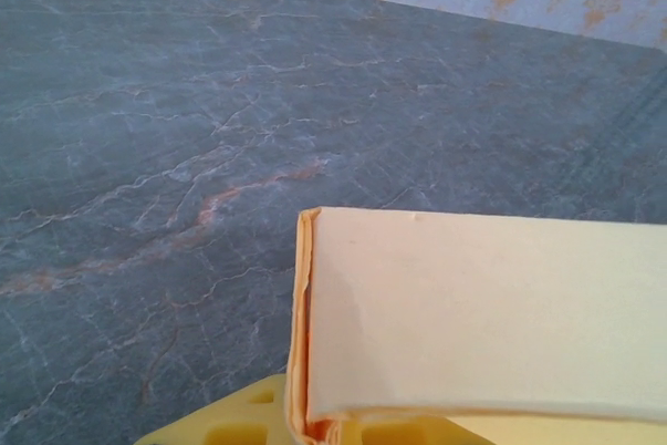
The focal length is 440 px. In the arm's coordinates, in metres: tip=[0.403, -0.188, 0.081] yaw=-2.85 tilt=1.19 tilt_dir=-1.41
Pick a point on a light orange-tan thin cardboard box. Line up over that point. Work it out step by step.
Light orange-tan thin cardboard box: at (518, 329)
Going straight down, the gripper lands at: (313, 400)
Gap right in the image: about 0.014 m
Gap up in the image: about -0.007 m, after correcting for the viewing angle (in raw pixels, the point is above the landing spot)
Image right, in the arm's axes = (cos(yaw), sin(yaw)) = (cos(-2.85), sin(-2.85)) = (-0.958, -0.287)
Image up, in the arm's axes = (-sin(yaw), cos(yaw)) = (0.287, -0.958)
Move = gap right * image right + gap up * image up = 0.014 * (-0.958, -0.287) + (-0.007) * (0.287, -0.958) = (-0.015, 0.003) m
Goal = tip + move = (0.403, -0.188) + (-0.015, 0.003) = (0.388, -0.185) m
Distance to move = sqrt((-0.015)^2 + 0.003^2) = 0.015 m
Already lined up (within 0.02 m)? 0.015 < 0.02, so yes
